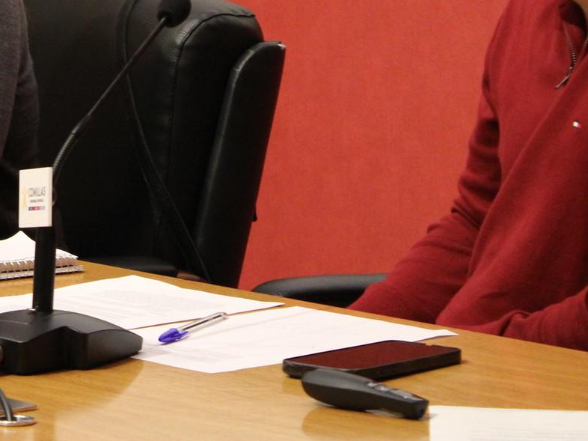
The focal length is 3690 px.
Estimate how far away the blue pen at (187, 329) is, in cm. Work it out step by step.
Opposite edges: (157, 340), (227, 314)
Physical span across the line of sight ≈ 6.3 cm
Apparent span = sqrt((227 - 157)^2 + (340 - 314)^2) = 75 px
Distance = focal length * physical span / apparent span = 3690 * 6.3 / 75 = 310.0 cm
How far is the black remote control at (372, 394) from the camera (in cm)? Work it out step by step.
Opposite edges: (300, 379), (427, 410)
Physical span across the line of sight ≈ 10.4 cm
Apparent span = sqrt((427 - 300)^2 + (410 - 379)^2) = 131 px
Distance = focal length * physical span / apparent span = 3690 * 10.4 / 131 = 292.9 cm
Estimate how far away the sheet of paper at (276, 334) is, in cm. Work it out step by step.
Opposite edges: (138, 358), (452, 334)
Physical span across the line of sight ≈ 26.6 cm
Apparent span = sqrt((452 - 138)^2 + (358 - 334)^2) = 315 px
Distance = focal length * physical span / apparent span = 3690 * 26.6 / 315 = 311.6 cm
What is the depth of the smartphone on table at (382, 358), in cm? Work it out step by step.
Opposite edges: (288, 376), (457, 349)
Physical span across the line of sight ≈ 14.0 cm
Apparent span = sqrt((457 - 288)^2 + (376 - 349)^2) = 171 px
Distance = focal length * physical span / apparent span = 3690 * 14.0 / 171 = 302.1 cm
